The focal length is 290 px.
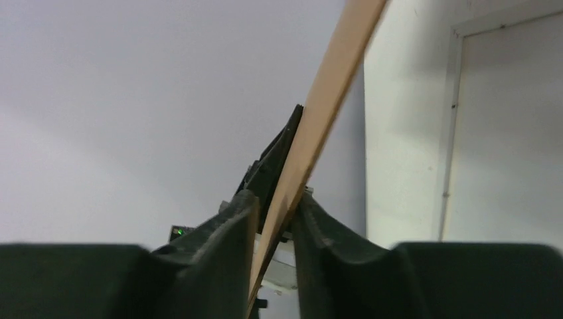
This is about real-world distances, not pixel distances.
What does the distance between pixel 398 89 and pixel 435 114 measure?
0.114 meters

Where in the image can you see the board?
(332, 86)

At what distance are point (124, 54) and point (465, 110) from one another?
2.138 ft

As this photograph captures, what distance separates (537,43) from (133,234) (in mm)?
759

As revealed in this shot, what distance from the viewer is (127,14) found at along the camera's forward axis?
0.610 meters

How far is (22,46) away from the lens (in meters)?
0.577

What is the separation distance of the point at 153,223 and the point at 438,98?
24.68 inches

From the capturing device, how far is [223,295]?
0.222ft

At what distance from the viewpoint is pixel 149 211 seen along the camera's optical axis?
65.3 cm

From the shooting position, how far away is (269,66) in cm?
68.0

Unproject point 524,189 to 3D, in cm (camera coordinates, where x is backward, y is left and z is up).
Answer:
(-32.7, -28.2, -3.5)

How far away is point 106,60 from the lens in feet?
1.999

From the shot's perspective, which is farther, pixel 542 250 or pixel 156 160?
pixel 156 160

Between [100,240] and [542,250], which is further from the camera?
[100,240]

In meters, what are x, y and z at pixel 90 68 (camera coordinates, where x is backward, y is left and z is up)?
(-0.605, 0.400, 0.191)

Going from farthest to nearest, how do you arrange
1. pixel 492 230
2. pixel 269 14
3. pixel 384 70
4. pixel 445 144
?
pixel 269 14 → pixel 384 70 → pixel 445 144 → pixel 492 230

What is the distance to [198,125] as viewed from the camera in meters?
0.659

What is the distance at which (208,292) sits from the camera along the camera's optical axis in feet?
0.181
